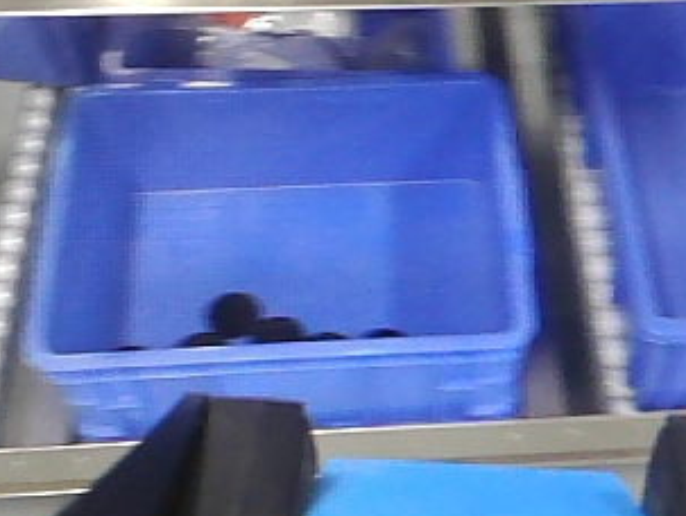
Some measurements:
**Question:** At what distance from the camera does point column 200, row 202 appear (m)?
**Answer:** 1.26

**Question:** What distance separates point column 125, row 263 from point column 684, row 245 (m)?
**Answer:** 0.61

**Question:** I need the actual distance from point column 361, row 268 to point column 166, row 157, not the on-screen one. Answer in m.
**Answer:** 0.24

